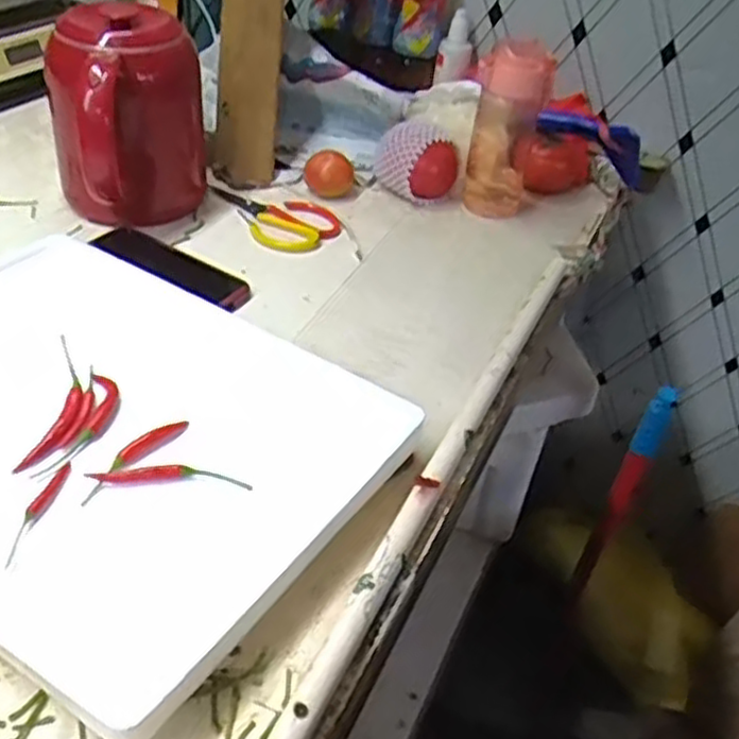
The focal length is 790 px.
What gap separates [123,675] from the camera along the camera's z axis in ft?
1.36

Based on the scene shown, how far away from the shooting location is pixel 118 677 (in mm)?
415

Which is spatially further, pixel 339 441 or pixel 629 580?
pixel 629 580

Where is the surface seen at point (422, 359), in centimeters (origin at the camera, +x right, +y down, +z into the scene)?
(4.6, -0.9, 69.5)

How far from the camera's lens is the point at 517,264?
0.84 metres

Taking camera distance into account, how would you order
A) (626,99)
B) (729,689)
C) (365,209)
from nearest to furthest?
(365,209)
(626,99)
(729,689)

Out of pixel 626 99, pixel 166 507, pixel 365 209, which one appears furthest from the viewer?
pixel 626 99

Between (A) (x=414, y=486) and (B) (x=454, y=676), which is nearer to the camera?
(A) (x=414, y=486)

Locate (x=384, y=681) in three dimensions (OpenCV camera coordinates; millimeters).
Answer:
(17, 336, 855)

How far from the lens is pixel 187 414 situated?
0.57 m

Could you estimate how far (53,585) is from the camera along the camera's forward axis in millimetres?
464

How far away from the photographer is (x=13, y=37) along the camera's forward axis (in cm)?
101.9

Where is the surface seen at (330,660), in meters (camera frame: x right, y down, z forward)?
(-0.022, 0.165, 0.450)

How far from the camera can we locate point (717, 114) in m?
1.08

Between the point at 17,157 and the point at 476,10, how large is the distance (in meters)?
0.61

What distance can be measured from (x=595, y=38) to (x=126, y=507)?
83.7 cm

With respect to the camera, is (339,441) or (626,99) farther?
(626,99)

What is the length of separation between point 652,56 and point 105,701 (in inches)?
37.21

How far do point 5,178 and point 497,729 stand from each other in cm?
103.5

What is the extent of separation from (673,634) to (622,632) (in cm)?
11.2

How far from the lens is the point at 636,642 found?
4.268ft

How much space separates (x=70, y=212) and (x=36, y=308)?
0.24m

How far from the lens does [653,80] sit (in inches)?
39.48
